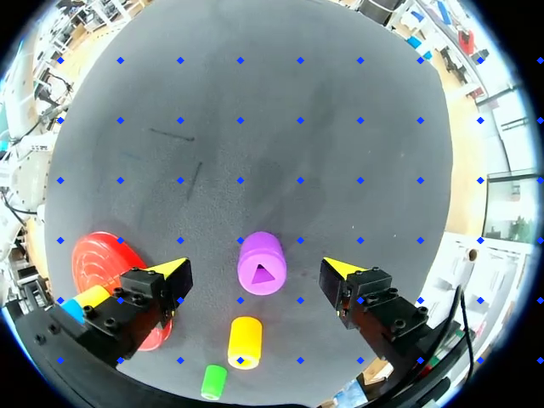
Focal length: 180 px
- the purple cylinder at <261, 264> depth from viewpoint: 10.4 cm
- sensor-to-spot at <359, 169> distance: 15.1 cm
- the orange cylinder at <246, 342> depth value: 11.9 cm
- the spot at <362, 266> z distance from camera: 15.3 cm
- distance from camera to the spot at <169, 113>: 15.4 cm
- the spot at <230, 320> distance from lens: 15.6 cm
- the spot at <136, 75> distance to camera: 15.4 cm
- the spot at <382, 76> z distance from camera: 14.5 cm
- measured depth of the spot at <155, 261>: 15.6 cm
